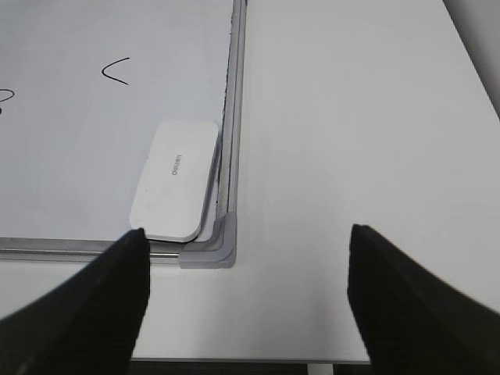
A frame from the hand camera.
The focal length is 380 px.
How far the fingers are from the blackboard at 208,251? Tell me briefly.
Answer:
Straight-line range from the fingertips to the blackboard at 208,251: 21.7 cm.
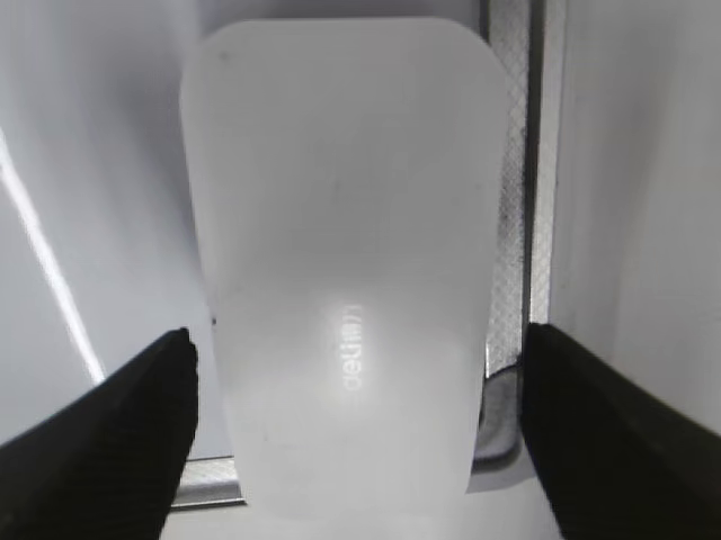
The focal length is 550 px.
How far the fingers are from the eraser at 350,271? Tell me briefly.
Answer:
Straight-line range from the fingertips to the eraser at 350,271: 2.1 cm.
